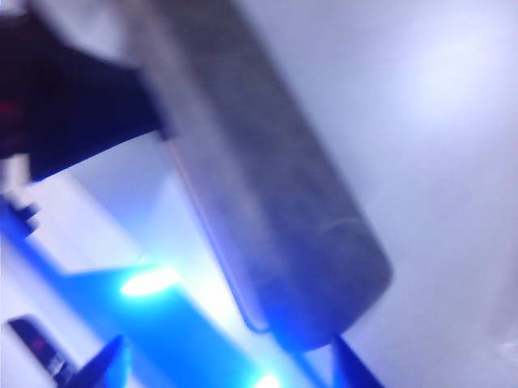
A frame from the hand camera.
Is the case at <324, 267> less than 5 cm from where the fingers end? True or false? False.
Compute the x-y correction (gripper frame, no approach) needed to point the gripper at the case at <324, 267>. Right 3.5 cm; down 3.2 cm.
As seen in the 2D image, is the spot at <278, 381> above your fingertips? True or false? False.
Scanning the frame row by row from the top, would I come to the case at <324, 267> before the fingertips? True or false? True.
